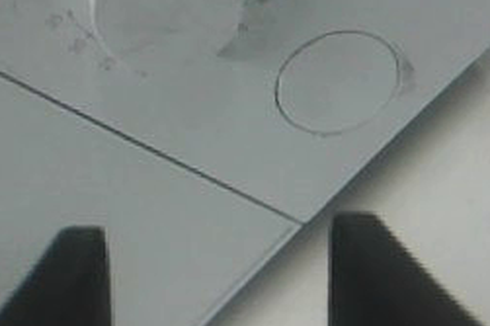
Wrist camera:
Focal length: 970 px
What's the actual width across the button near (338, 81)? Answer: approx. 1.3in
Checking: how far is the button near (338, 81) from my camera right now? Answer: approx. 10.6in
